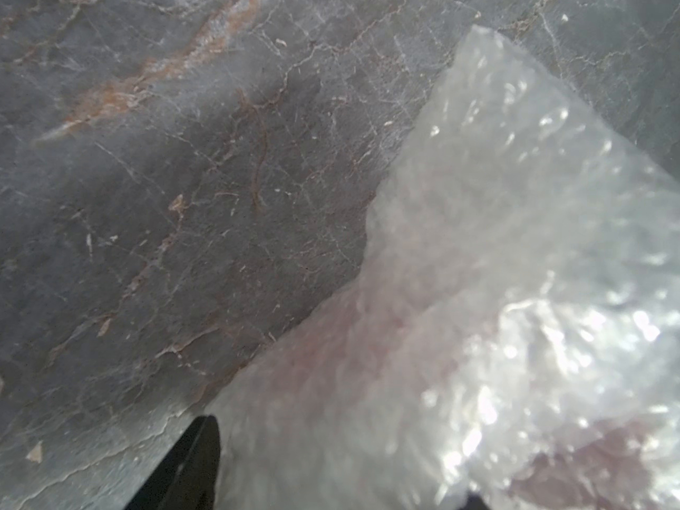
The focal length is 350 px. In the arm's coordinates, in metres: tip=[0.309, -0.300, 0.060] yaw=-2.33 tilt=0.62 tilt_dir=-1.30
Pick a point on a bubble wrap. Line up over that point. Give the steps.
Bubble wrap: at (435, 427)
Going straight down, the gripper lands at: (263, 389)
Offset right in the picture ≈ 0.010 m
Offset up in the picture ≈ 0.019 m (measured in the arm's xy plane; from this camera angle, the point appears below the landing spot)
Picture right, in the arm's axes = (cos(yaw), sin(yaw)) = (cos(-2.33), sin(-2.33)) = (-0.688, -0.725)
Picture up, in the arm's axes = (-sin(yaw), cos(yaw)) = (0.725, -0.688)
Move = offset right * picture right + offset up * picture up = 0.010 * (-0.688, -0.725) + 0.019 * (0.725, -0.688) = (0.007, -0.020) m
Target = tip + move = (0.309, -0.300) + (0.007, -0.020) = (0.316, -0.320) m
Distance to move = sqrt(0.007^2 + (-0.020)^2) = 0.021 m
Lined up already (within 0.02 m)? 0.021 >= 0.02, so no
